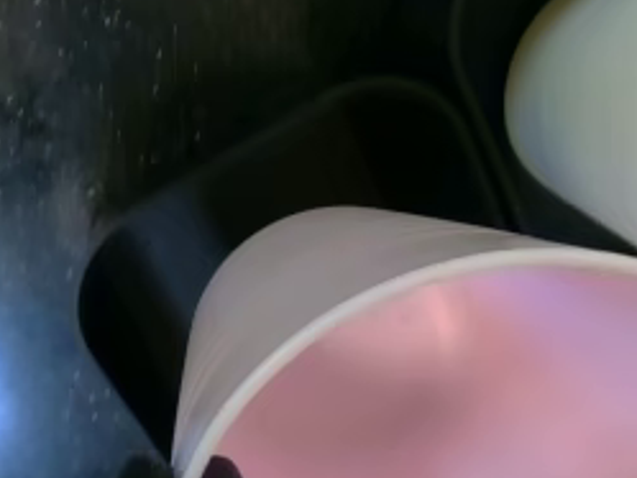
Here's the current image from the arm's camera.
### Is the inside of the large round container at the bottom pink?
Yes, the inside of the large container looks pink.

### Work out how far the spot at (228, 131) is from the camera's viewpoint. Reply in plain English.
20.9 cm.

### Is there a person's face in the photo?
No, there isn't.

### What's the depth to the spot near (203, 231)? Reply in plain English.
About 21.0 cm.

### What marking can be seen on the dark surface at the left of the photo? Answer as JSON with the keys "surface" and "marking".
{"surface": "dark surface at the left", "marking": "small pale specks"}

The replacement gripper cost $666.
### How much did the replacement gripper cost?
It cost $666.

